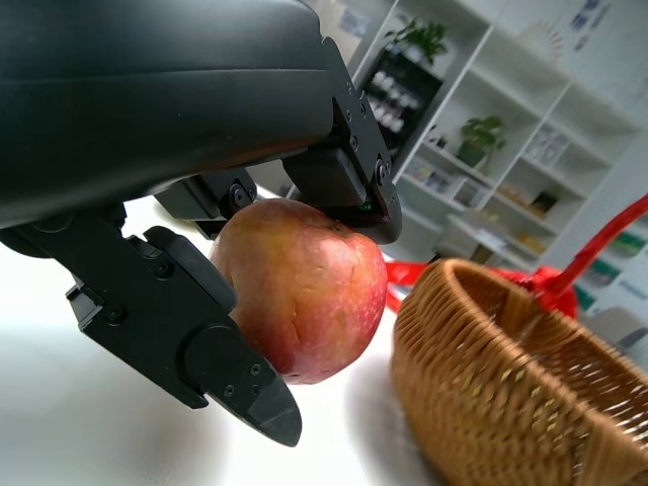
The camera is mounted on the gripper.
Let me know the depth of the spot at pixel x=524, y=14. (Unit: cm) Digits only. 323.9
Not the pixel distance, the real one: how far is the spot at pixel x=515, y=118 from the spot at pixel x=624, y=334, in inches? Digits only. 79.0
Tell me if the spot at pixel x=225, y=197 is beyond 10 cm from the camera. Yes
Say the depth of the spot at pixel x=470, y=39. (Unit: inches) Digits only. 137.4
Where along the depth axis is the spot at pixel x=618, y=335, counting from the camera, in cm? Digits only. 273.8
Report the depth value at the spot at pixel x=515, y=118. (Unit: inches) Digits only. 142.7
